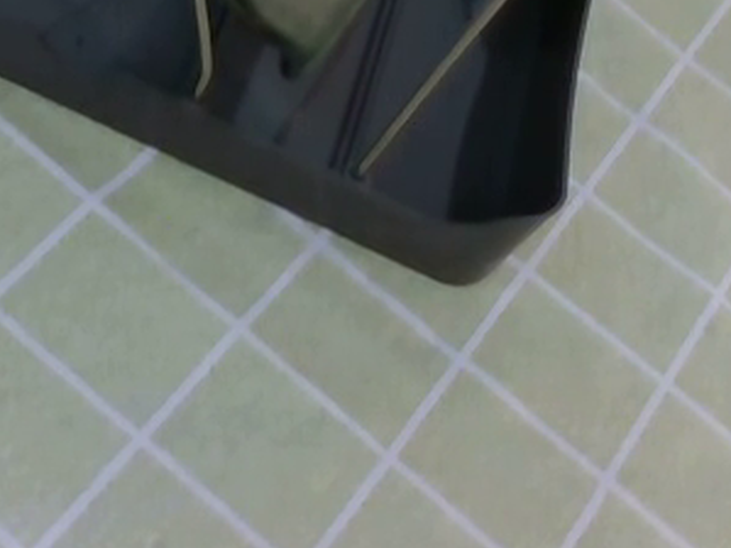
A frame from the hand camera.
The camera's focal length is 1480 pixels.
Query: Depth of point (673, 40) from the viewer?
Result: 49.0 centimetres
Query: i need the depth for point (201, 209)
Result: 37.7 centimetres
Query: I'd like the distance from the camera to point (311, 414).
Result: 36.1 centimetres
